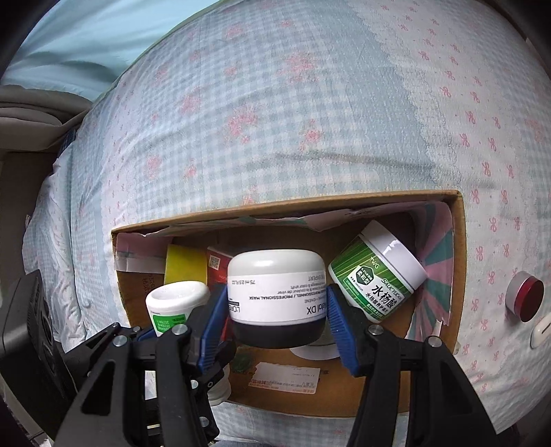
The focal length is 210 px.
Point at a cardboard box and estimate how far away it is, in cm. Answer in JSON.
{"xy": [335, 384], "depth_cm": 14.7}
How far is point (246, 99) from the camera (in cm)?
21.8
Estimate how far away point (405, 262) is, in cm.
12.3
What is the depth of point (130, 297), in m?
0.199
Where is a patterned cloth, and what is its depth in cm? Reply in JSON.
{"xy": [268, 100], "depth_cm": 20.9}
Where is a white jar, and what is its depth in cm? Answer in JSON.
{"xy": [276, 289], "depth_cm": 9.5}
